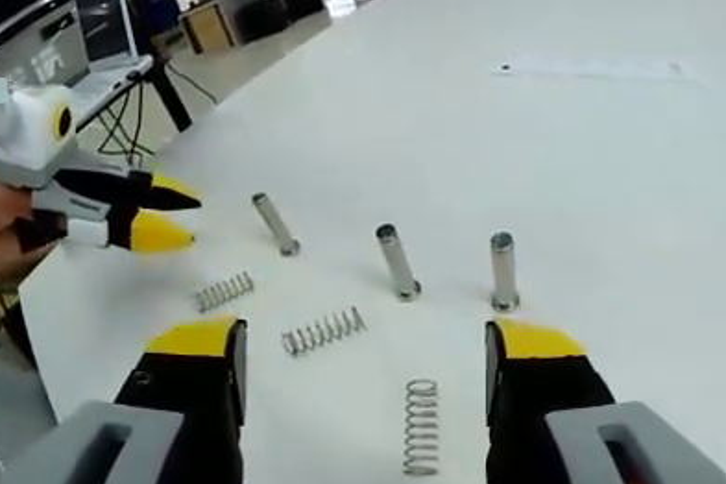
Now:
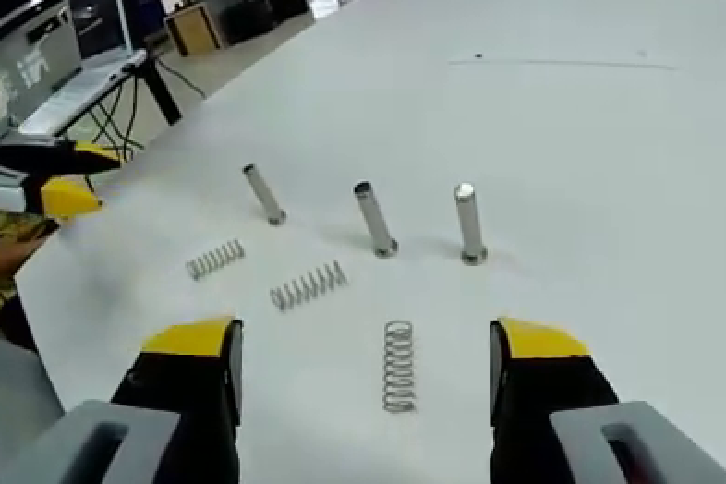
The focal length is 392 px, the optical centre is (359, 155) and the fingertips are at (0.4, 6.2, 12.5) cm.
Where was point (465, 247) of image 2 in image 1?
[496, 293]
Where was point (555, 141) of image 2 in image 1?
[588, 169]
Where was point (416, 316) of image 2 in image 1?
[440, 373]
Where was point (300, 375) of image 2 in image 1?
[314, 424]
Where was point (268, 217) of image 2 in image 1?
[280, 246]
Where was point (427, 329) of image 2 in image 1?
[453, 387]
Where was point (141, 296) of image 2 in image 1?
[145, 321]
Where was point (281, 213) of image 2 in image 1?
[294, 243]
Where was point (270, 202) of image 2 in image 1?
[283, 232]
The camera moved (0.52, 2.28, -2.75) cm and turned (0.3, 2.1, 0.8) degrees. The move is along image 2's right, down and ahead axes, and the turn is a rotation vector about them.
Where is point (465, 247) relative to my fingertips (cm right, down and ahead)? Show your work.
In image 1: (496, 293)
Lens distortion: too large to triangulate
Depth by eye ≈ 23.4 cm
Right of the camera ≈ 6.7 cm
Down from the camera ≈ 5.7 cm
Offset = (right, down, depth) - fingertips = (6.7, 5.7, 23.4) - (0.4, 6.2, 12.5) = (6.3, -0.5, 10.9) cm
Between the fingers? no
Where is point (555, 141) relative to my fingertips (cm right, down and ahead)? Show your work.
In image 1: (588, 169)
Lens distortion: too large to triangulate
Depth by eye ≈ 30.6 cm
Right of the camera ≈ 16.7 cm
Down from the camera ≈ -1.3 cm
Offset = (right, down, depth) - fingertips = (16.7, -1.3, 30.6) - (0.4, 6.2, 12.5) = (16.3, -7.5, 18.1) cm
Between the fingers? no
